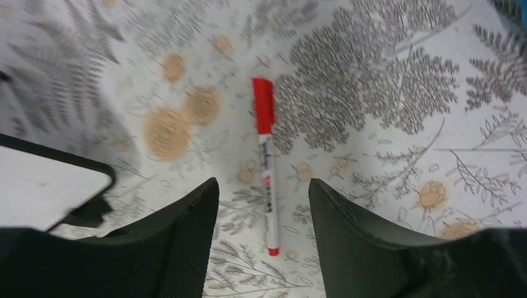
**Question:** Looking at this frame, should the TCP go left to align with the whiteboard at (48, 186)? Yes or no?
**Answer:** Yes

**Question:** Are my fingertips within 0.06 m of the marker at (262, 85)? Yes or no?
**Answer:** No

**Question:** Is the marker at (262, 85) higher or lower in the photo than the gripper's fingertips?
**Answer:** Higher

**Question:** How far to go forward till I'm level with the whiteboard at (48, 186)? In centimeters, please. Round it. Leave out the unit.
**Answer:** 2

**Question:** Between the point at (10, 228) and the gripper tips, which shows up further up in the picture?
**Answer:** The gripper tips

